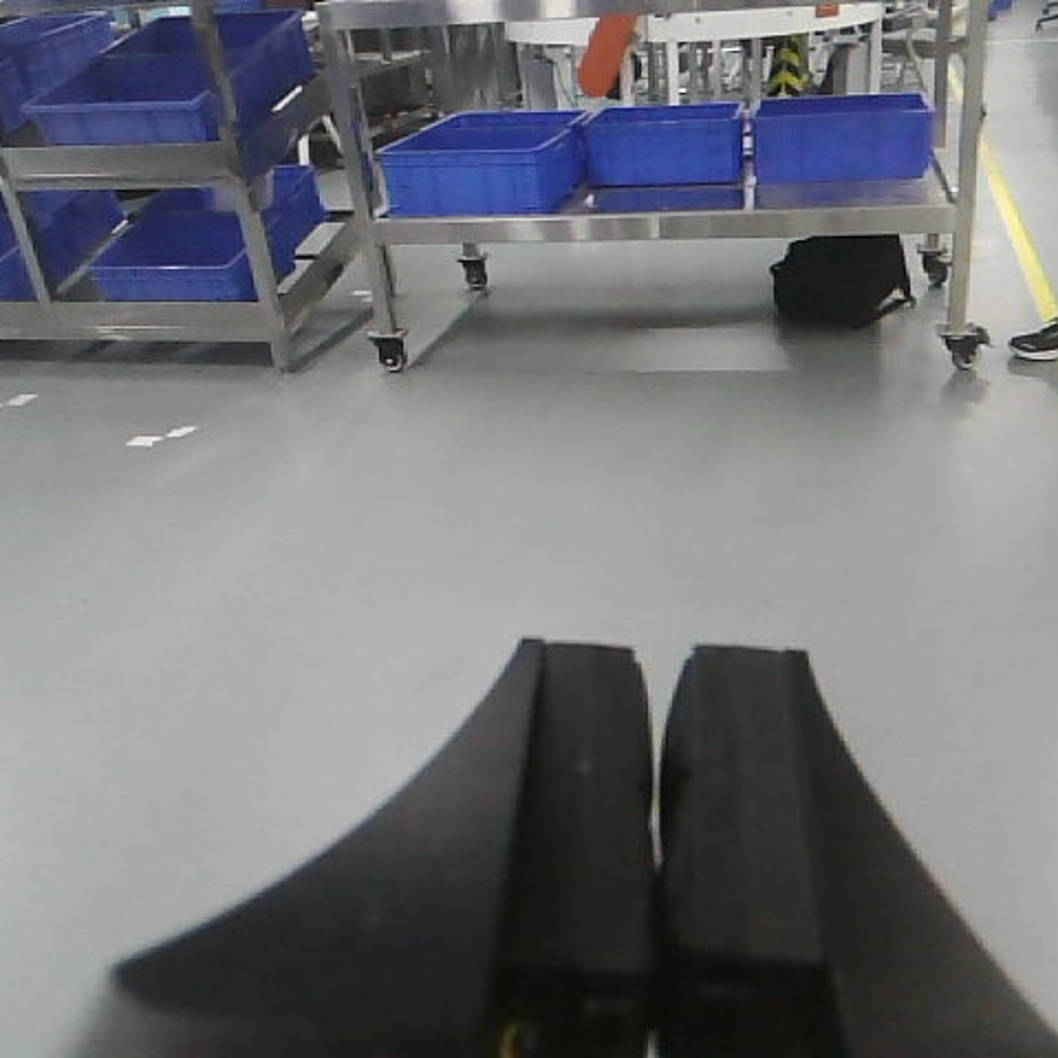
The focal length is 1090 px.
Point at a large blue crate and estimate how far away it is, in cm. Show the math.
Position in the image: (818, 137)
Edges: (754, 142), (930, 135)
Span in pixels = sqrt((930 - 754)^2 + (142 - 135)^2) = 176 px
True span ≈ 42.0 cm
Depth = focal length * true span / span in pixels = 1090 * 42.0 / 176 = 260.1 cm
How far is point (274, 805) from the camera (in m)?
1.38
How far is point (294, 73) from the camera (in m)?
2.96
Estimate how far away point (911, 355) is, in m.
2.59
